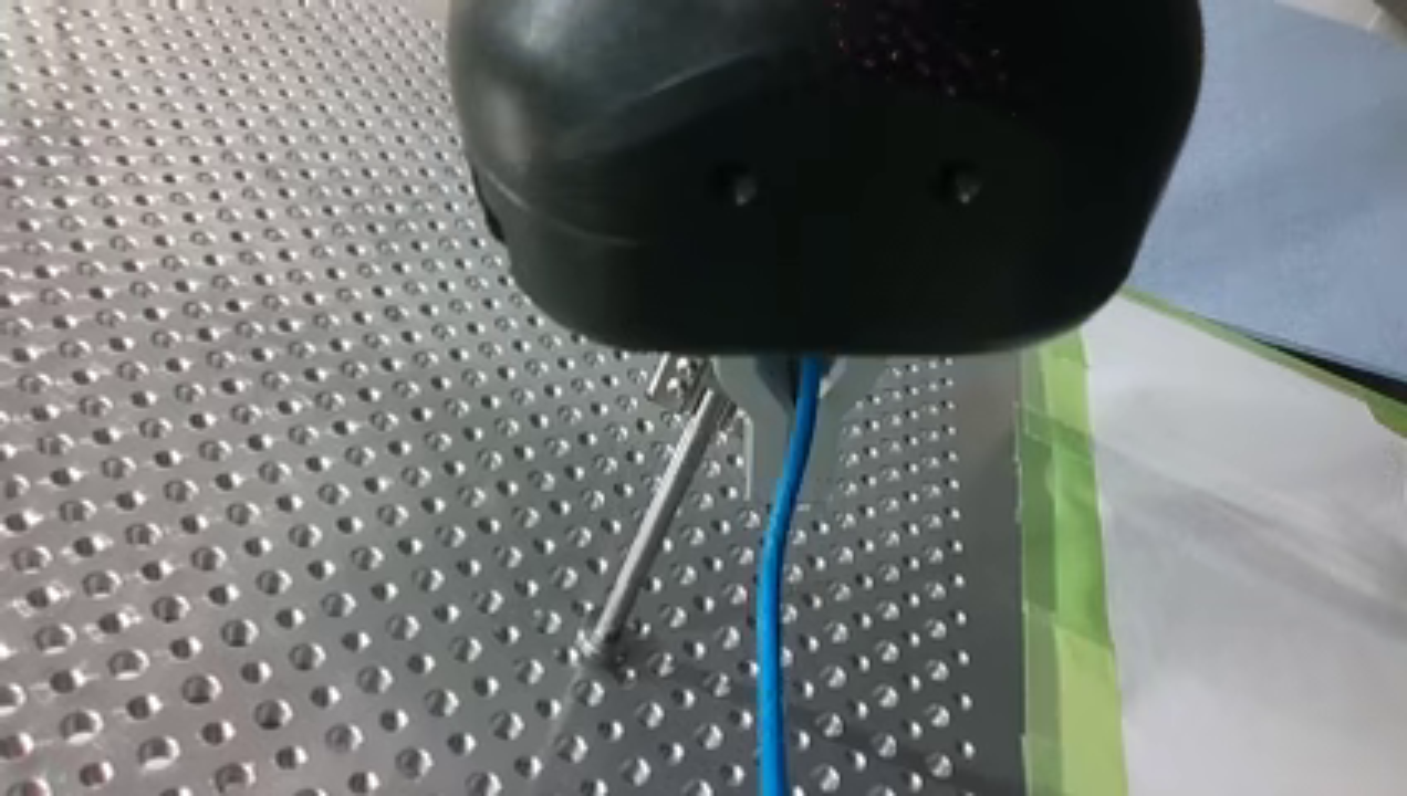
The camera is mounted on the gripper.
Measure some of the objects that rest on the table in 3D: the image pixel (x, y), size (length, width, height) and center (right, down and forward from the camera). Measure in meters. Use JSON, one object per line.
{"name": "metal rod", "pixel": [711, 409], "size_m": [0.010, 0.007, 0.112], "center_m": [-0.016, 0.042, 0.291]}

